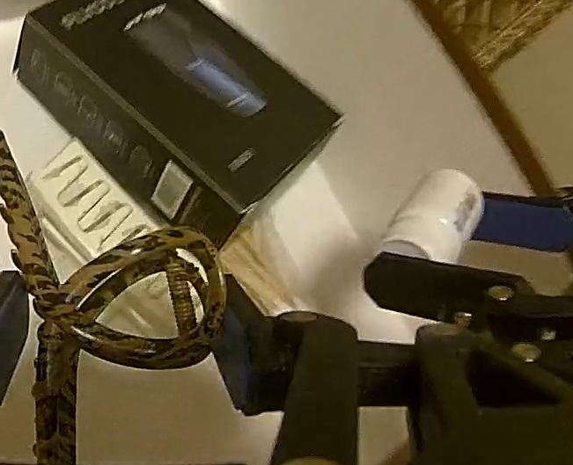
real distance the spot at (414, 134) to the spot at (286, 169): 8.1 cm
the spot at (207, 126)-the spot at (414, 134) closer to camera: the spot at (207, 126)
sensor-to-spot at (514, 4) distance: 58.3 cm
depth reading for the spot at (286, 169): 25.9 cm
line length the spot at (207, 126) to the spot at (564, 55): 54.2 cm
